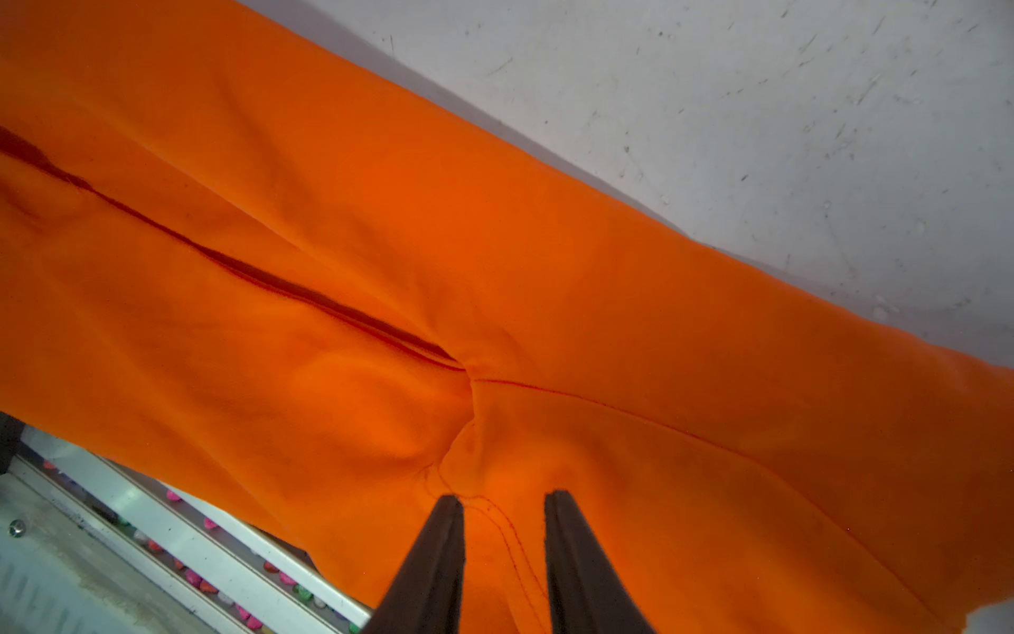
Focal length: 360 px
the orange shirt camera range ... 16.2 cm
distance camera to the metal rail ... 19.8 cm
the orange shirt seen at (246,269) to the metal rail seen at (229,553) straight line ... 15.3 cm
